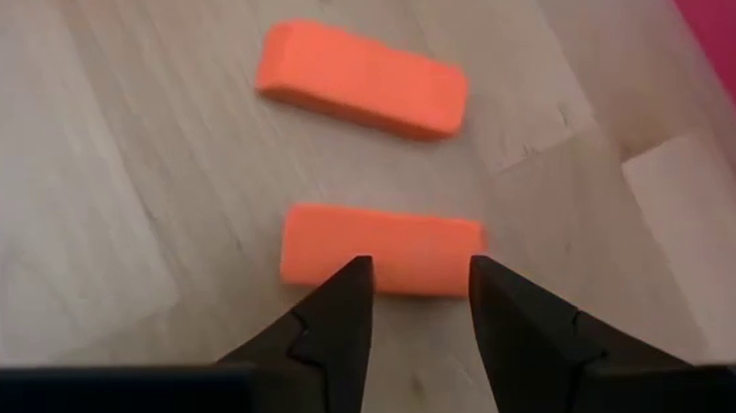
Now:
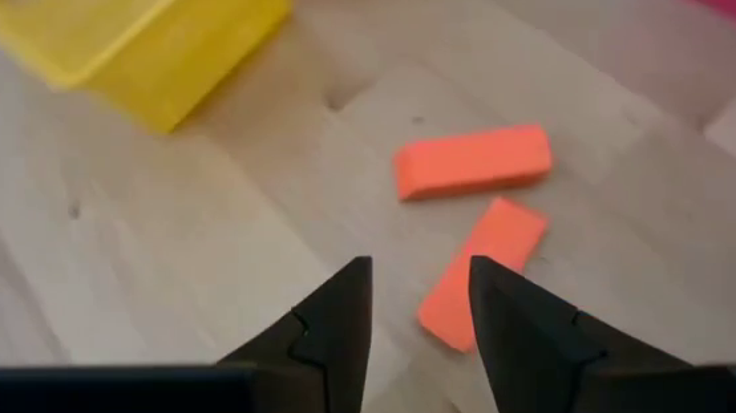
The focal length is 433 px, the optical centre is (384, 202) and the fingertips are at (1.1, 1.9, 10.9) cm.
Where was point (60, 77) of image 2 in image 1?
out of view
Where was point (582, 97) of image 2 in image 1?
[526, 65]
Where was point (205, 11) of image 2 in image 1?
out of view
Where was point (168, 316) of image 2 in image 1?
out of view
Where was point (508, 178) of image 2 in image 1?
[402, 123]
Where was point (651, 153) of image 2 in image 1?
[564, 164]
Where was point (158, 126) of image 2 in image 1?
out of view
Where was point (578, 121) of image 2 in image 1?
[509, 91]
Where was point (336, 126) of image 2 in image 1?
out of view
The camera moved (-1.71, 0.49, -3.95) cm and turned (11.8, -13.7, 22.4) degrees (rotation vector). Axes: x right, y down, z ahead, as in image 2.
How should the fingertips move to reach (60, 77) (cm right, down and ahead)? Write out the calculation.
Match in image 1: out of view, so can't triangulate
Estimated depth: about 13.7 cm
Right of the camera: about -10.4 cm
Down from the camera: about -4.0 cm
Offset = (right, down, depth) - fingertips = (-10.4, -4.0, 13.7) - (1.1, 1.9, 10.9) = (-11.5, -5.9, 2.8) cm
Between the fingers? no
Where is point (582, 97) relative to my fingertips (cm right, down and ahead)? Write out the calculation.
Match in image 1: (526, 65)
Lens distortion: small
With the camera's turn undone = (526, 65) rotated by (-11.8, 13.7, -22.4) degrees = (587, 83)
Parallax in y = 83 - 97 = -14 px
Pixels from centre = 83 - 202 = -119 px
Depth = (focal length * move down - pixels from centre * move ahead) / parallax = (433 * 0.49 - (-119) * (-3.95)) / (-14) = (212.17 - 470.05) / (-14) = -257.88 / (-14) = 18.4 cm
Right of the camera = (x - centre x) * depth / focal length = (582 - 384) * 18.4 / 433 = 8.4 cm
Down from the camera = (y - centre y) * depth / focal length = (97 - 202) * 18.4 / 433 = -4.5 cm
Offset = (right, down, depth) - fingertips = (8.4, -4.5, 18.4) - (1.1, 1.9, 10.9) = (7.3, -6.4, 7.5) cm
Between the fingers? no
